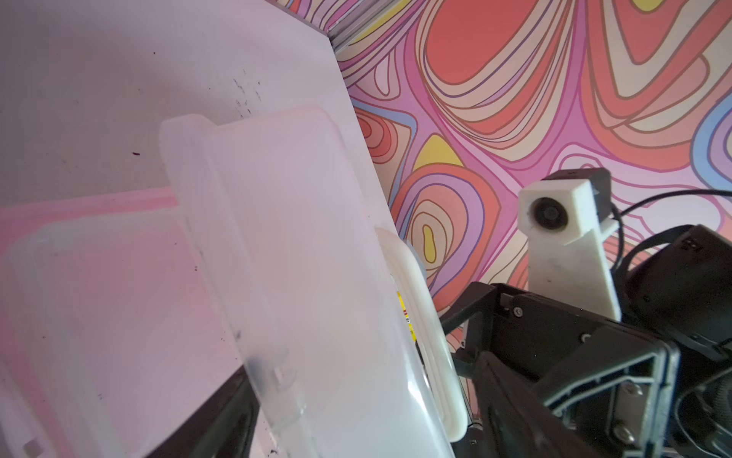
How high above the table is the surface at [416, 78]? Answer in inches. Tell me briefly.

It's 5.4 in up.

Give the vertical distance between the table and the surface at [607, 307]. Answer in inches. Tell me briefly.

Its height is 11.2 in.

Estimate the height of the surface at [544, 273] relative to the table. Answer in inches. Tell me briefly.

It's 10.2 in up.

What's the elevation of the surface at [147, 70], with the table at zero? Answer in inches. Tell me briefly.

It's 0.0 in up.

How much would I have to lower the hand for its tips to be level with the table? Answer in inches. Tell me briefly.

The drop is 7.7 in.

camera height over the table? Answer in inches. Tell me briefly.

It's 10.2 in up.

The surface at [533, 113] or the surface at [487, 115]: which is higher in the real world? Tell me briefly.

The surface at [533, 113] is higher.

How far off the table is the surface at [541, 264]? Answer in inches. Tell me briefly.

It's 10.2 in up.

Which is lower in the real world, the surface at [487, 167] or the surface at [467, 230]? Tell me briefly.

The surface at [467, 230] is lower.

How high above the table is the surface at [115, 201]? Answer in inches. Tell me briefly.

Its height is 0.0 in.

